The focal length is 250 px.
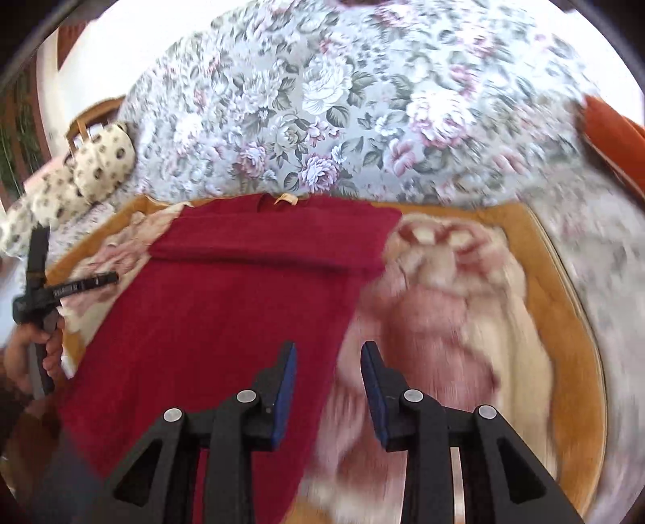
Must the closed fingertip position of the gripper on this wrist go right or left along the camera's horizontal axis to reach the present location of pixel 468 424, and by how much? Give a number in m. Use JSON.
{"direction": "right", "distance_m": 0.047}

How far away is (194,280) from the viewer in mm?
297

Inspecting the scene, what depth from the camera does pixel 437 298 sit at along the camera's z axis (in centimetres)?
23.7

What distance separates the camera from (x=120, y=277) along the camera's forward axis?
34.2 centimetres

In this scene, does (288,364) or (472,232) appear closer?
(288,364)

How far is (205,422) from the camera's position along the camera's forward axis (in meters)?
0.066

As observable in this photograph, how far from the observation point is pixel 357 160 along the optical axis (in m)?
0.408

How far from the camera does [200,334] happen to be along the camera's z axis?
0.768 ft

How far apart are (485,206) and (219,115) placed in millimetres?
612

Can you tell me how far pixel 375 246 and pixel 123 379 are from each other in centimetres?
33.5

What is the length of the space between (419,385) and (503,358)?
0.087 m

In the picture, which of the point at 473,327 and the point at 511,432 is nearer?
the point at 511,432

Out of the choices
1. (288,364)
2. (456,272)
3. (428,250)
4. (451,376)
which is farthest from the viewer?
(428,250)

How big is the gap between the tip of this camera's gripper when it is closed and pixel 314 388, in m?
0.066

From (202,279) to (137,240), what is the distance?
0.326 metres

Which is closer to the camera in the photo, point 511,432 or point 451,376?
point 511,432

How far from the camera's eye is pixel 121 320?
0.862ft

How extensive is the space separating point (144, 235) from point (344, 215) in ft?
1.509

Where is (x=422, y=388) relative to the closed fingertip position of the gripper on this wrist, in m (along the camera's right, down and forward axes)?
(0.076, 0.044, 0.045)

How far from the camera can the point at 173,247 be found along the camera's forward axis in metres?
0.348

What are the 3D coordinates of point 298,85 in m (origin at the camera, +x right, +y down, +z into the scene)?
(-0.052, -0.409, 0.382)

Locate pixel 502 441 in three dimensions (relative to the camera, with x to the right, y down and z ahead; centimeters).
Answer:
(5.3, 4.6, 4.9)

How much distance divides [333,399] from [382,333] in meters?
0.074

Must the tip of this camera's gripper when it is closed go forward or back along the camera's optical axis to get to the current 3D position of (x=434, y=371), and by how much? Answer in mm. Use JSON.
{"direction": "forward", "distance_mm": 53}

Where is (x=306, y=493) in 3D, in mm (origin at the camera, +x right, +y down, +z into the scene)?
(-13, 148, 132)

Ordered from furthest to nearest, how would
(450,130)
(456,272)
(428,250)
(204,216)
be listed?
(204,216) > (450,130) > (428,250) > (456,272)

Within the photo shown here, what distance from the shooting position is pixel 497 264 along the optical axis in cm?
25.6
